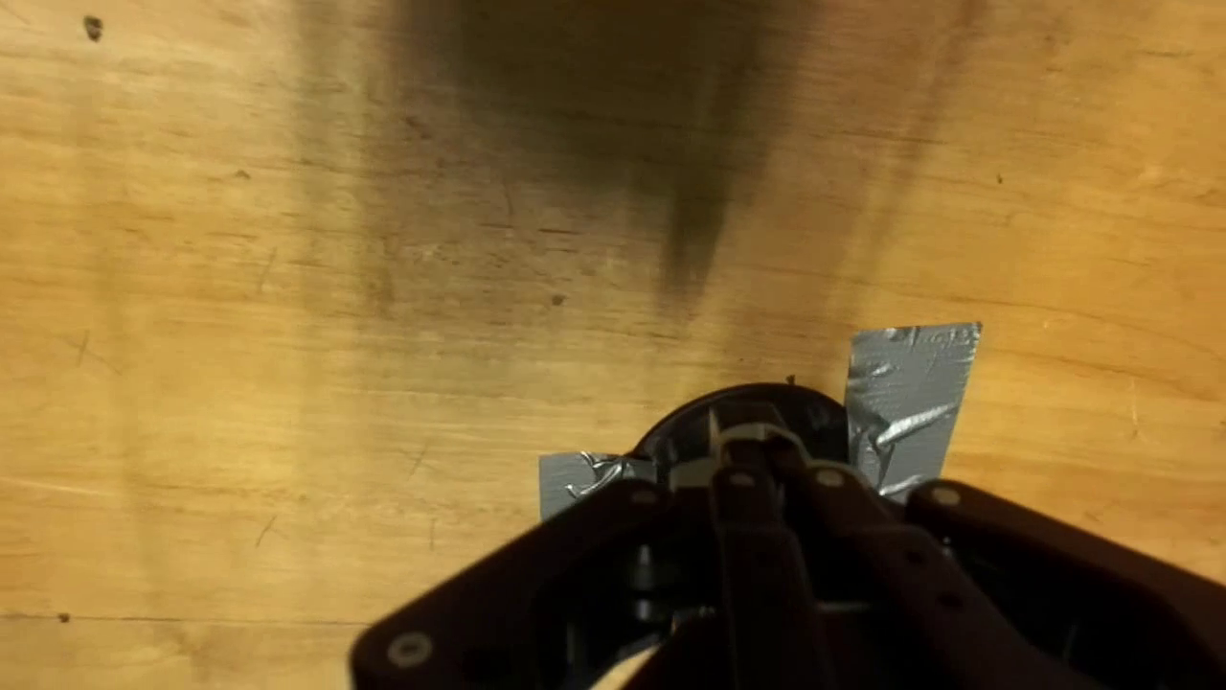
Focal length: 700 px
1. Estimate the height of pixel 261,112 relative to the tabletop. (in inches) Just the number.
0.0
